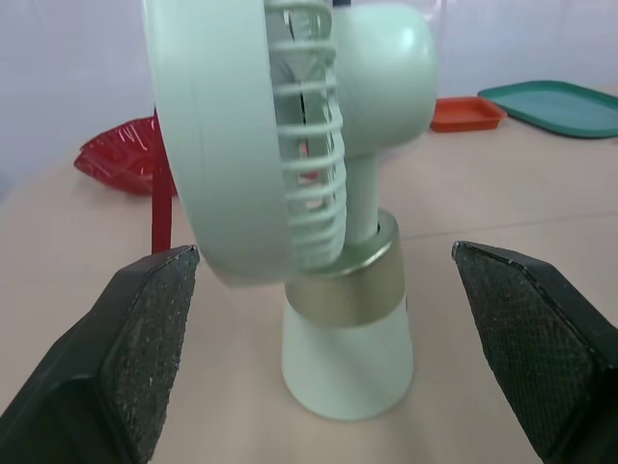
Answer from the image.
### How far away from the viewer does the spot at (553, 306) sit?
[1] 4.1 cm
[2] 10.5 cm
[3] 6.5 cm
[3] 6.5 cm

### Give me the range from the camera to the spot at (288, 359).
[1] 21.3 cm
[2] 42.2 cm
[1] 21.3 cm

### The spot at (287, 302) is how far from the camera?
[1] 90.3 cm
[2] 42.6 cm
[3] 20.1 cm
[3] 20.1 cm

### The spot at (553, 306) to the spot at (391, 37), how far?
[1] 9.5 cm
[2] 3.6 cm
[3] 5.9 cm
[1] 9.5 cm

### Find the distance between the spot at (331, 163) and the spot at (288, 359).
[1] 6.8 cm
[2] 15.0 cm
[2] 15.0 cm

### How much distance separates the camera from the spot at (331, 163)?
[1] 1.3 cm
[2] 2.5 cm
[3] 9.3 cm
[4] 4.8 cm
[3] 9.3 cm

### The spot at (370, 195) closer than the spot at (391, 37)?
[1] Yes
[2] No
[2] No

